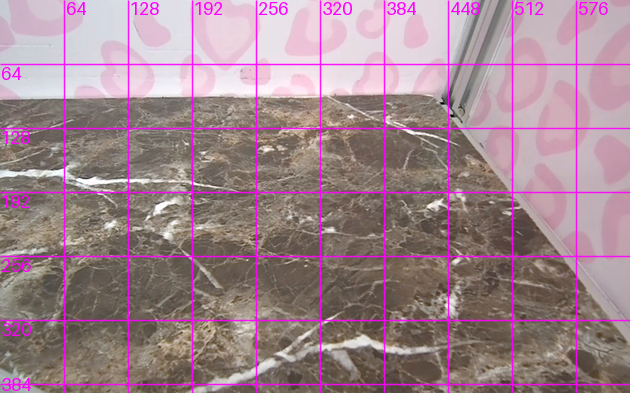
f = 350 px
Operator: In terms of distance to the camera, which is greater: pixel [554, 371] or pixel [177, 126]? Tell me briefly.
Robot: Farther: pixel [177, 126]
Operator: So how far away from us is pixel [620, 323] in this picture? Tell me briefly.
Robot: 22.4 centimeters, roughly.
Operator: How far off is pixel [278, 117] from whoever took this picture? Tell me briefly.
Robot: 37.4 centimeters, roughly.
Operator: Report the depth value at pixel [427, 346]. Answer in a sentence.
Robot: I'd say 20.0 centimeters.
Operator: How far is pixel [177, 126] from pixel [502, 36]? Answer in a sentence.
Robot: They're about 37.2 centimeters apart.
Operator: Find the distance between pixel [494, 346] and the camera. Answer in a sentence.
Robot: Its depth is about 20.4 centimeters.
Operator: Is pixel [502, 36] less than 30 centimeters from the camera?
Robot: no
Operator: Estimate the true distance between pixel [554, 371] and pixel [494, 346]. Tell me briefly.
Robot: 3.3 centimeters
